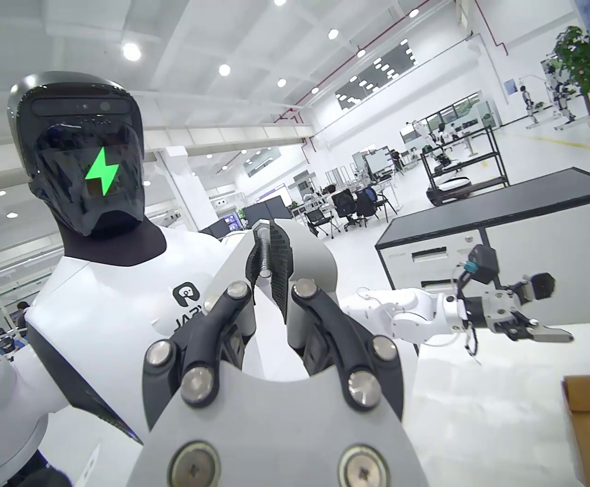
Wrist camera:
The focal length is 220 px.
**Question:** How far is the point at [329, 88] from where the picture was taken?
**Answer:** The camera is 19.3 feet from the point at [329, 88].

**Question:** Which is the more distant of the point at [349, 10] and the point at [192, 451]?
**Answer:** The point at [349, 10].

**Question:** How far back from the lens is the point at [219, 80]?
**Answer:** 14.4 feet.

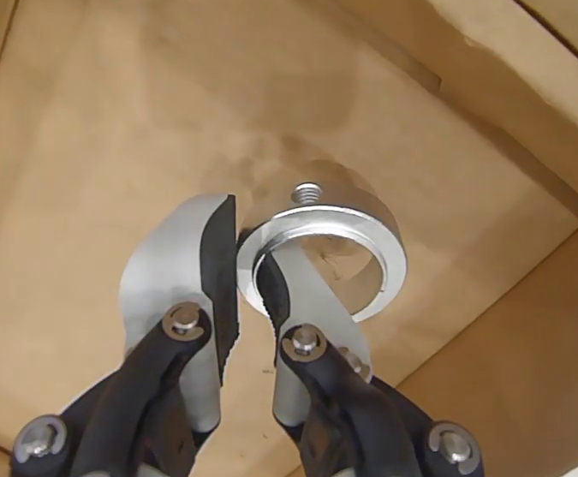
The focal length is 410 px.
**Question:** How far is the point at [169, 80] from where the picture was taken?
**Answer:** The camera is 0.4 feet from the point at [169, 80].

**Question:** Which is the more distant of the point at [498, 326] and the point at [14, 32]?
**Answer:** The point at [498, 326].

**Question:** How far back from the lens is the cardboard box at [53, 164]?
**Answer:** 0.5 feet.

